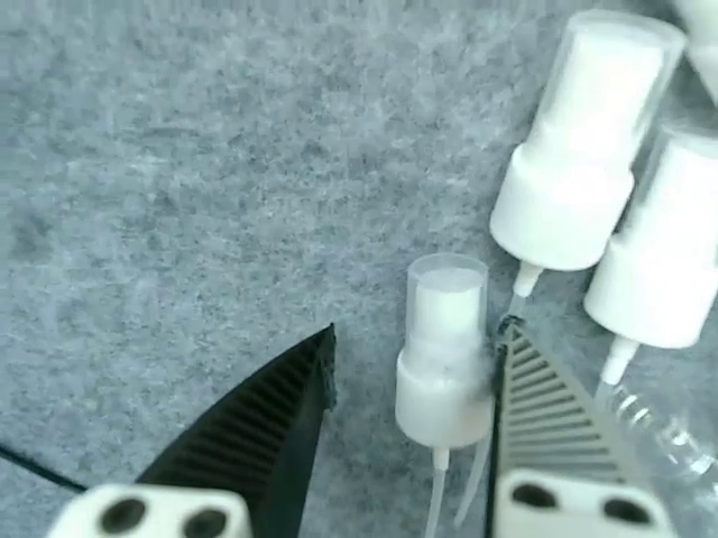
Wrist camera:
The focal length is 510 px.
1. How much is the distance from the spot at (186, 50) to the spot at (101, 360)?
Options: 0.119 meters | 0.084 meters
0.084 meters
2. How far is the spot at (431, 476) from me, looking through this camera?
Options: 0.285 meters | 0.080 meters | 0.151 meters
0.151 meters
3. What's the depth to the spot at (573, 277)?
Options: 0.118 meters | 0.058 meters | 0.041 meters | 0.083 meters
0.118 meters
4. Check whether the distance from the camera to the spot at (101, 360) is below 0.17 meters.
Options: Yes | No
Yes
